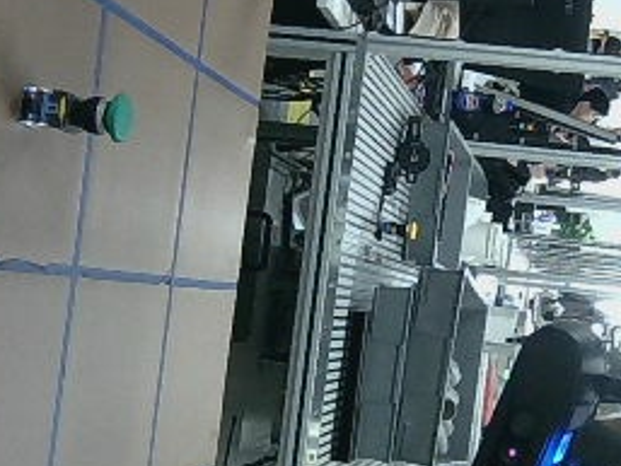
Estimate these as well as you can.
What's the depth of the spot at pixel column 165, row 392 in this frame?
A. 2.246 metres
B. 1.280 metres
B
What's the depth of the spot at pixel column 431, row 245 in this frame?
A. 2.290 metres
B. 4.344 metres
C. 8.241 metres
A
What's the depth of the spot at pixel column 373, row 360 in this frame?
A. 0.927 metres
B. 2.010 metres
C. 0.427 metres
B
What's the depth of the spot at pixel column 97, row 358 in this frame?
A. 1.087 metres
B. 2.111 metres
A
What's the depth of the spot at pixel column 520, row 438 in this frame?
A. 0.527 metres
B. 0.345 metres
B
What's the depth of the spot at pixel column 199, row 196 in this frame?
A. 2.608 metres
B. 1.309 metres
B
